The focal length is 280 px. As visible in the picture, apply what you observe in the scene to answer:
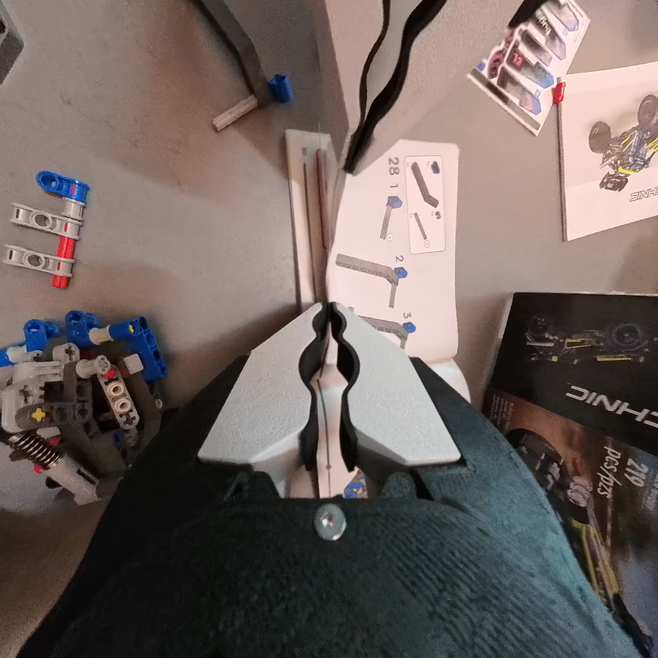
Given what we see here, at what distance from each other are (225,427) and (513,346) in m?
0.193

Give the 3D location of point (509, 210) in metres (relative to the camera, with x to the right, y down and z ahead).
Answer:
(0.121, -0.080, 0.186)

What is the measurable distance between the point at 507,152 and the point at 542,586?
221 mm

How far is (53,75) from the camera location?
0.380ft

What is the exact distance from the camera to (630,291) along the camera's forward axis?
22.9 centimetres

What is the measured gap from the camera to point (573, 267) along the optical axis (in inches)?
8.23

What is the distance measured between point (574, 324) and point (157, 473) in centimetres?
20.2

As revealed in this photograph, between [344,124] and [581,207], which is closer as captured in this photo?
[344,124]

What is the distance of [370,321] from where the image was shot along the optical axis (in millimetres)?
172

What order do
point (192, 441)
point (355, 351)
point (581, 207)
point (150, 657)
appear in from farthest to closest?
1. point (581, 207)
2. point (355, 351)
3. point (192, 441)
4. point (150, 657)

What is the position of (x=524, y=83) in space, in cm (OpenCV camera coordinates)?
(12.3, -15.4, 17.3)

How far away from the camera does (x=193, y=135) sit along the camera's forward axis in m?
0.132

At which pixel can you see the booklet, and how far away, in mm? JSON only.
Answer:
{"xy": [392, 228], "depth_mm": 166}

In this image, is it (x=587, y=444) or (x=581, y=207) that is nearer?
(x=587, y=444)

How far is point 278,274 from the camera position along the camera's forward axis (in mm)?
154

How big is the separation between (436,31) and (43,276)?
0.178 meters

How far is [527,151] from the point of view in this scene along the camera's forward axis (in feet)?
0.597

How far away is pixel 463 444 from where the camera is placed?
67mm
